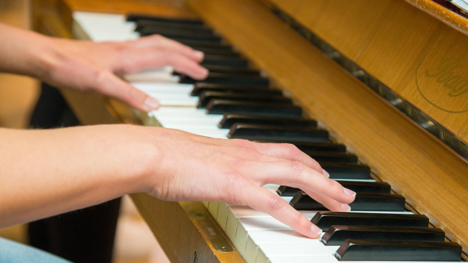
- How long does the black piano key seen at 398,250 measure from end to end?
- ~3.3 inches.
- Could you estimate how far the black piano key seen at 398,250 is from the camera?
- ~19.5 inches.
